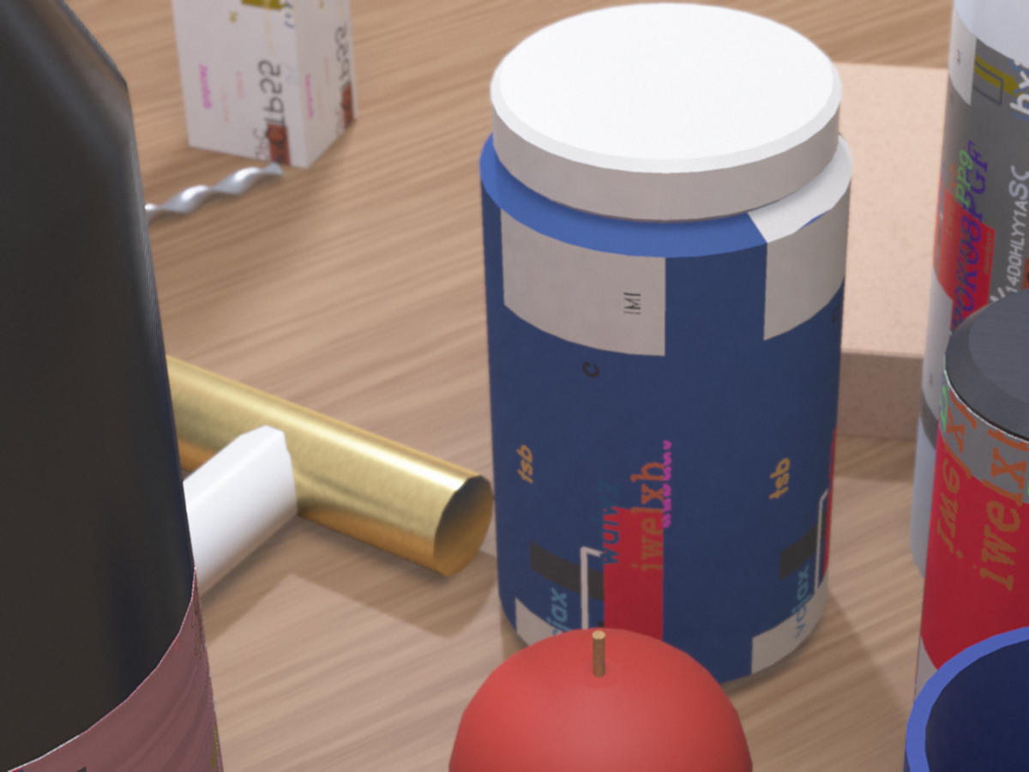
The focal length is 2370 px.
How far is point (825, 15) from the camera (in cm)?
84.8
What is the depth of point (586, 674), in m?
0.477
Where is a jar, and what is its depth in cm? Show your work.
Location: (665, 329)
Endpoints: (487, 331), (841, 352)
Span in pixels = √((841 - 487)² + (352 - 331)²) = 355 px
True span ≈ 7.9 cm
Distance from the camera = focal length · true span / span in pixels = 2370 · 7.9 / 355 = 52.7 cm
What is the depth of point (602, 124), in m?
0.488
